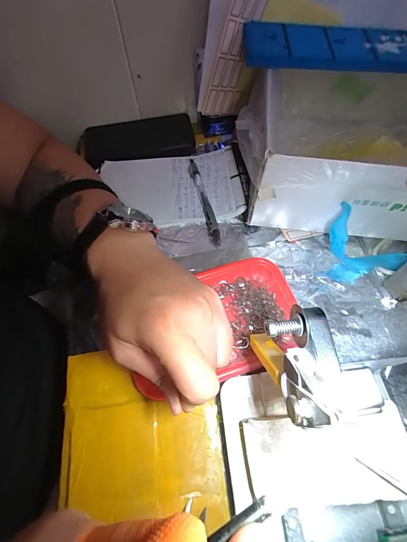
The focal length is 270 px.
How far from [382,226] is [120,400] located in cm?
32.1

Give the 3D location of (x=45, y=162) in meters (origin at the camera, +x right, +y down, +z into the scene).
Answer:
(-0.173, -0.119, 0.302)

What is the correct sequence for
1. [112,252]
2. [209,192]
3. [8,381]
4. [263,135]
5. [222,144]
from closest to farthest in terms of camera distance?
[112,252]
[263,135]
[8,381]
[209,192]
[222,144]

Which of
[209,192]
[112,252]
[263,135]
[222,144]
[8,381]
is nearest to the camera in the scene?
[112,252]

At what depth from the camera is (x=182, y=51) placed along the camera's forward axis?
362 mm

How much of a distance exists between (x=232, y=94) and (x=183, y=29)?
0.093 metres

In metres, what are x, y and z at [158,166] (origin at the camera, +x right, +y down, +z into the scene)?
(-0.065, -0.152, 0.397)

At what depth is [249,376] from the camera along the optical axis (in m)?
0.242

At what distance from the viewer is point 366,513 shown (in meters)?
0.198

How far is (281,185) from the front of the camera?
26.3 centimetres

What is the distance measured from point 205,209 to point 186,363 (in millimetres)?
229

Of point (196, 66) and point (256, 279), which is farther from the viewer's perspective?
point (196, 66)

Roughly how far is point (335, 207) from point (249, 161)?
0.100m

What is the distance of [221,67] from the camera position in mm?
354

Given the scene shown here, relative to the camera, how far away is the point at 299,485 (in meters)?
0.205

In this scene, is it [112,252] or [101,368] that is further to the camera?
[101,368]

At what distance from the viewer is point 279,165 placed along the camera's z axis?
0.794 feet

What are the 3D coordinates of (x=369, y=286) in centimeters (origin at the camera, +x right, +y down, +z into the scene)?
(18.5, 1.8, 30.5)

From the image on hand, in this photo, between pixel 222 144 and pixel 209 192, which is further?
pixel 222 144

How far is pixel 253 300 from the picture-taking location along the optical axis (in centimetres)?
28.9

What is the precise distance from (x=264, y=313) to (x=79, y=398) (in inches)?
7.51

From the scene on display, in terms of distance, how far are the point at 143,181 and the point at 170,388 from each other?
0.300 m

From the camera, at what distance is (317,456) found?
0.210 metres
